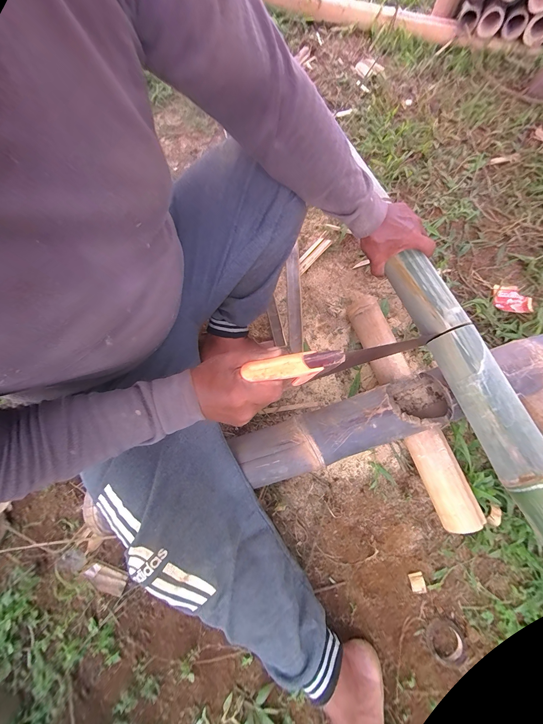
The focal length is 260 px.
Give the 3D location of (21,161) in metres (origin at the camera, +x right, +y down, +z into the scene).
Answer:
(-0.142, -0.114, 0.149)

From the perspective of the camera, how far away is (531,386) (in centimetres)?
44.0

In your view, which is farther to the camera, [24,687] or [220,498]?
[24,687]

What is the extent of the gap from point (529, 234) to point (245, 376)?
2.863ft

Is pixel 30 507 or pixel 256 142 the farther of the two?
pixel 30 507

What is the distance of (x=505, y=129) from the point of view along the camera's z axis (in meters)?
0.803

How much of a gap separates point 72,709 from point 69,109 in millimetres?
815

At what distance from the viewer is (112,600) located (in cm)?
50.3

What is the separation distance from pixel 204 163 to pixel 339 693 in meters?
0.828

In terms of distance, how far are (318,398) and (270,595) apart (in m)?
0.362

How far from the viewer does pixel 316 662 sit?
15.90 inches

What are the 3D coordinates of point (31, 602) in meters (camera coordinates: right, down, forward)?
(-0.461, 0.462, 0.508)

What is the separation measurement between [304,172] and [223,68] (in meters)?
0.149

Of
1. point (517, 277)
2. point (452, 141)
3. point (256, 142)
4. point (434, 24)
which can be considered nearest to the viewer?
point (256, 142)

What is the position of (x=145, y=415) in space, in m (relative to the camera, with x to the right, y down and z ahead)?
(-0.139, 0.059, 0.293)

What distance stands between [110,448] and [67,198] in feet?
0.766

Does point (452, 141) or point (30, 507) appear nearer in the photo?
point (30, 507)

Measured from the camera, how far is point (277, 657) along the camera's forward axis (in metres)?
0.394

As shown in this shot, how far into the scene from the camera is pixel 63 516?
55.9 cm

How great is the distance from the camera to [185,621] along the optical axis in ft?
1.674

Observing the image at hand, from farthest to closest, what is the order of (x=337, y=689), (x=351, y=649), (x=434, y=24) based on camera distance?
(x=434, y=24)
(x=351, y=649)
(x=337, y=689)

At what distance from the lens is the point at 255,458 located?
1.485ft

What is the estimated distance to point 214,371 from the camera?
11.89 inches
